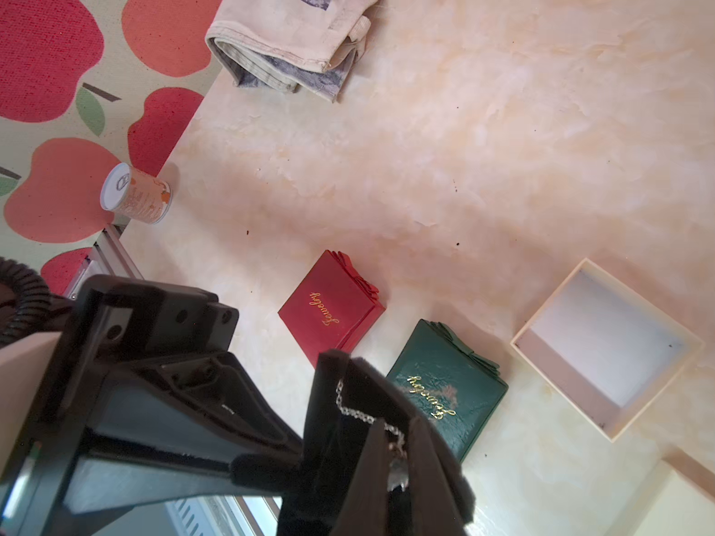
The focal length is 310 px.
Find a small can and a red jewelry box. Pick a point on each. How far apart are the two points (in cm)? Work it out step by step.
Small can: at (135, 194), depth ≈ 47.1 cm
Red jewelry box: at (330, 312), depth ≈ 30.0 cm
Offset in the image plane ≈ 36.6 cm
Depth offset = 47.1 - 30.0 = 17.1 cm
Distance = √(offset in the image plane² + depth offset²) = √(36.6² + 17.1²) = 40.4 cm
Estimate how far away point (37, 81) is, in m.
0.440
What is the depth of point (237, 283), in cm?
41.0
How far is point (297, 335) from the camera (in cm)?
30.9
